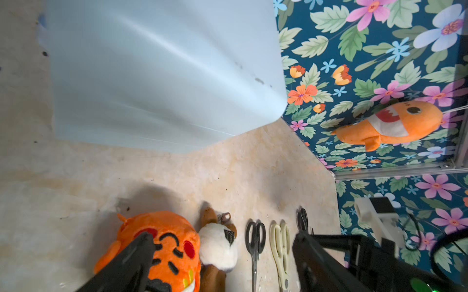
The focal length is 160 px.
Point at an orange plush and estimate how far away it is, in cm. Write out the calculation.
Location: (405, 122)
Edges: (383, 109), (391, 143)
Apparent size = sqrt((391 - 383)^2 + (143 - 109)^2) = 35 px
Actual size ≈ 8.8 cm
Distance = focal length * actual size / apparent size = 160 * 8.8 / 35 = 40.2 cm
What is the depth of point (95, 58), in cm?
6.5
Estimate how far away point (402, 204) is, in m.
0.701
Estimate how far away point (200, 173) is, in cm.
26.0
